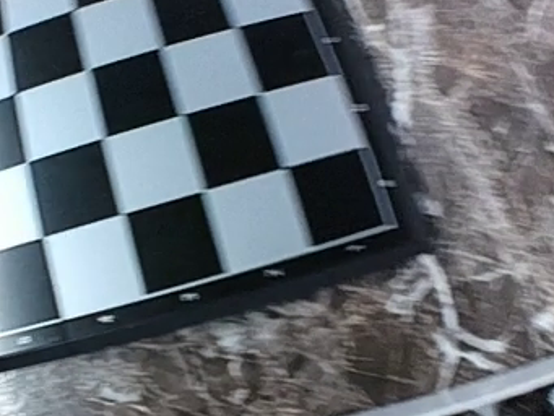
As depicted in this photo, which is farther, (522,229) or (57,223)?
(522,229)

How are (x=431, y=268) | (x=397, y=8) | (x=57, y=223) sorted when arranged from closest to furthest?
(x=57, y=223)
(x=431, y=268)
(x=397, y=8)

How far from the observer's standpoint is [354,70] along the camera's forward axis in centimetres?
22.0

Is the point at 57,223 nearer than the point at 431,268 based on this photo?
Yes

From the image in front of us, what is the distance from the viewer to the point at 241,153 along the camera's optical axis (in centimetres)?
20.9

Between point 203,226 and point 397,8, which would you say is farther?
point 397,8

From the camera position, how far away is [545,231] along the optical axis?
0.23m

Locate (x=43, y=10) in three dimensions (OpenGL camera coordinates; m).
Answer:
(-0.099, 0.087, -0.217)

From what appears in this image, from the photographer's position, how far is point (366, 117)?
216 mm

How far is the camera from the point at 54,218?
0.20 meters

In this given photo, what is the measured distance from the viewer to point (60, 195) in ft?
0.66

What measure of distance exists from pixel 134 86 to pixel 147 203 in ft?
0.16

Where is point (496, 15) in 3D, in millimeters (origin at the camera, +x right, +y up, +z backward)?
(111, 94, -252)

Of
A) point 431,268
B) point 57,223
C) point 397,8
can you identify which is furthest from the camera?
point 397,8

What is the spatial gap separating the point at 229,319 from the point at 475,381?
10.4cm

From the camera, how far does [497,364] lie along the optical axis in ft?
0.71

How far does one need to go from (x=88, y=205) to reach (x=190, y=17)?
0.291 ft

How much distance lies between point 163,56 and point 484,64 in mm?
147

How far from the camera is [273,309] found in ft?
0.70

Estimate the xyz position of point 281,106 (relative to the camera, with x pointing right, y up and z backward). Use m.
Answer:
(0.002, 0.039, -0.214)

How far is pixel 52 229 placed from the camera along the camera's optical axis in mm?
197

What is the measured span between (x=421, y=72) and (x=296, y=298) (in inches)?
4.51
